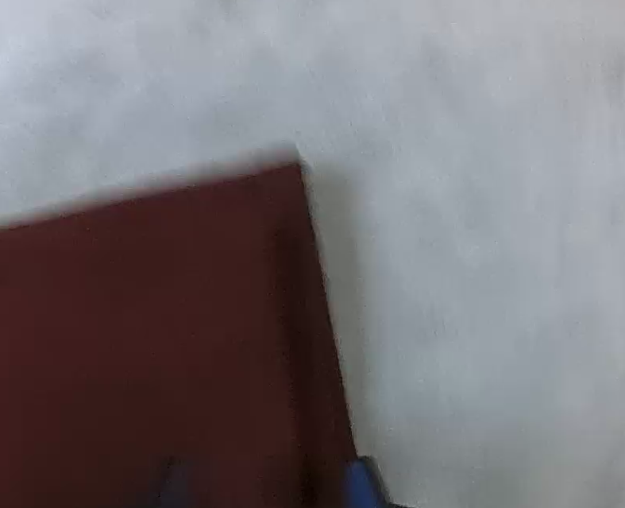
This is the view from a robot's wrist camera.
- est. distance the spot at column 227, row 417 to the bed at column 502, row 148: 17 cm
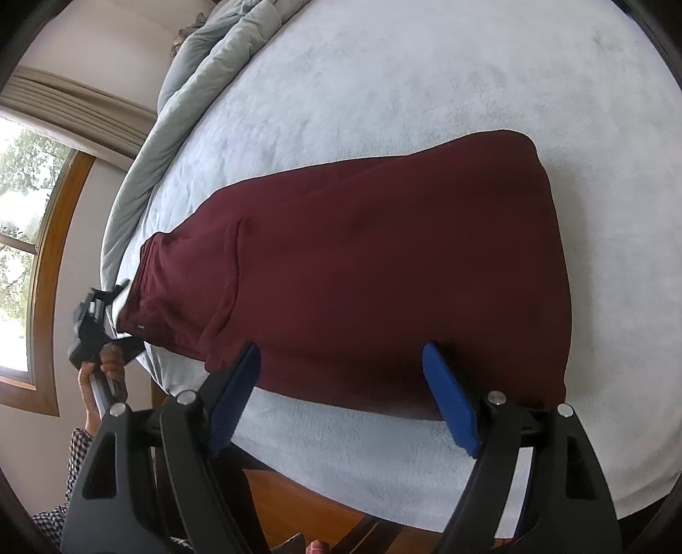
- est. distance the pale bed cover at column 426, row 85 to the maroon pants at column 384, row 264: 19 cm
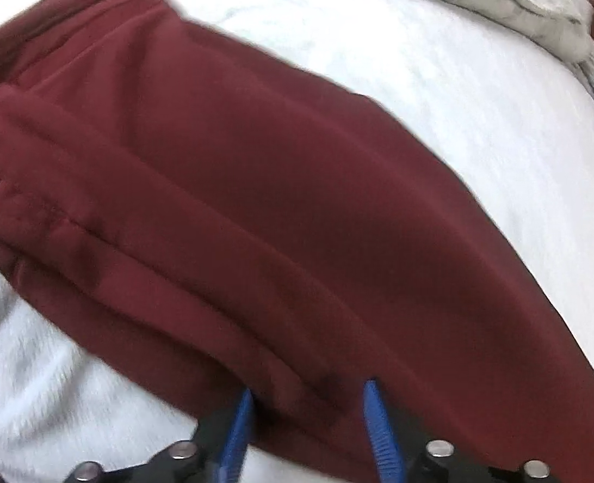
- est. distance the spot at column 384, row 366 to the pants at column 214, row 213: 9 cm
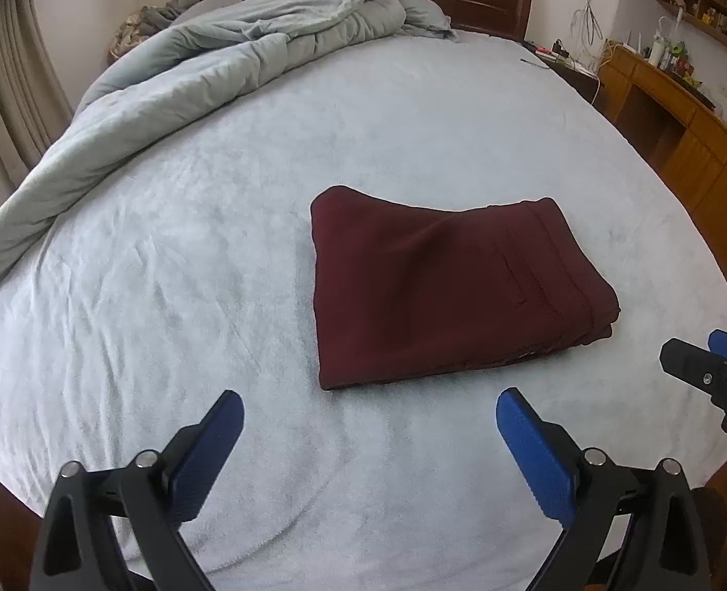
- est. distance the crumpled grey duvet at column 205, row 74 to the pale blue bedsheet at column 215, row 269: 55 cm
